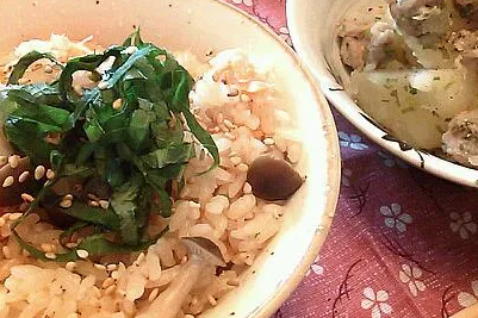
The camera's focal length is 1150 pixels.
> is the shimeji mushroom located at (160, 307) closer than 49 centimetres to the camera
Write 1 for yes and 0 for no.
1
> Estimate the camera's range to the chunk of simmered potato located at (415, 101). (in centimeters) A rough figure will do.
approximately 35 centimetres
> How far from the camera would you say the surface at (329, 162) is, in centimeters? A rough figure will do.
approximately 31 centimetres
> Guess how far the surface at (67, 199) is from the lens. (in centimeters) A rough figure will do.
approximately 30 centimetres
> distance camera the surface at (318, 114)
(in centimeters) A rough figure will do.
approximately 32 centimetres
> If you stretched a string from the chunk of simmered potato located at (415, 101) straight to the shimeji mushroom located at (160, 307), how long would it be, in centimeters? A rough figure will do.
approximately 11 centimetres
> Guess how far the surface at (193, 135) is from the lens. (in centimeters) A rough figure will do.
approximately 31 centimetres
